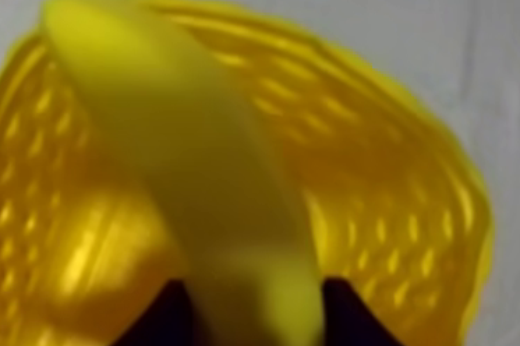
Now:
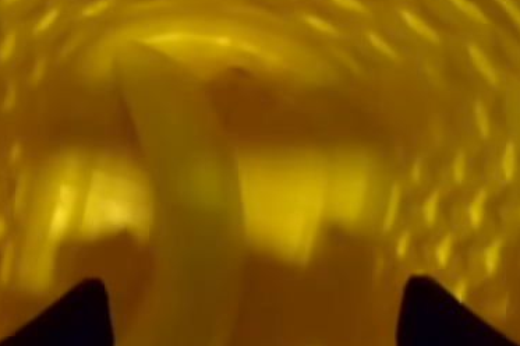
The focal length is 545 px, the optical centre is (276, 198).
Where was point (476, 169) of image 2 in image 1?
[401, 269]
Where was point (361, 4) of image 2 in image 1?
[332, 132]
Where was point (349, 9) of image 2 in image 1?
[323, 133]
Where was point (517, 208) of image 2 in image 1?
[423, 303]
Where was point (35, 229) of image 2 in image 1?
[58, 260]
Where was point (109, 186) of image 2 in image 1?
[121, 238]
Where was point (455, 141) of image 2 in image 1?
[390, 245]
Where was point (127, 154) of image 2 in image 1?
[138, 215]
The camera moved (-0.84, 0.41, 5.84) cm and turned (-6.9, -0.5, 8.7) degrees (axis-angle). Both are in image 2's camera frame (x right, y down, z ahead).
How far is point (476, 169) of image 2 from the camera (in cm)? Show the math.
Match in image 1: (401, 269)
Lens distortion: too large to triangulate
Depth ≈ 17.1 cm
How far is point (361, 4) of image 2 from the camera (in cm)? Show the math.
Match in image 1: (332, 132)
Lens distortion: too large to triangulate
Depth ≈ 17.0 cm
